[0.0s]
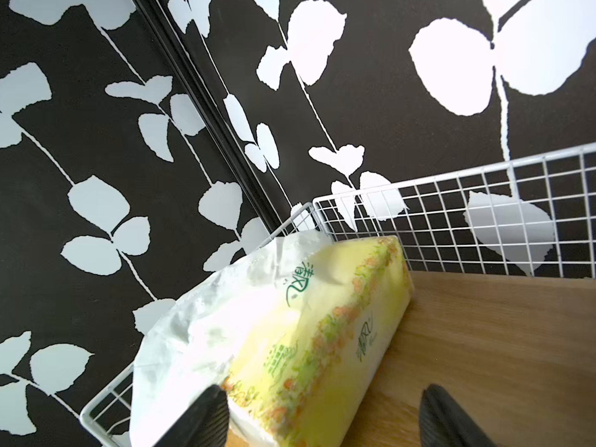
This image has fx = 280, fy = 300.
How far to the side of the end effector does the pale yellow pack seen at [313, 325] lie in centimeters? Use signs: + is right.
-0.4
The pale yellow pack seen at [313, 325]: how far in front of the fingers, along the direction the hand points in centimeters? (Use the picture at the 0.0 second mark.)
3.8
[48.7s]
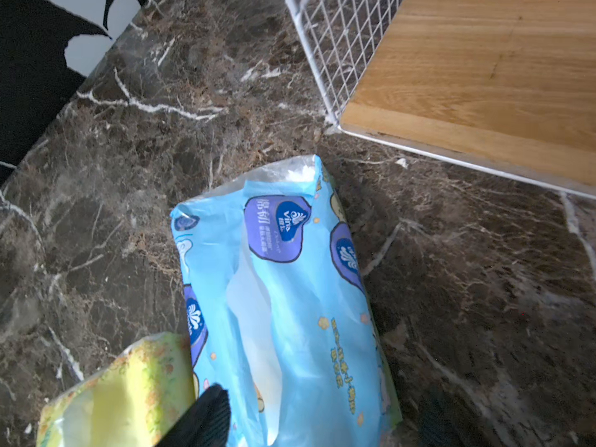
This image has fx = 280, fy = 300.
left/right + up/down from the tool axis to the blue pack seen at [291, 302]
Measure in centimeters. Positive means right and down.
-1.4, -0.4
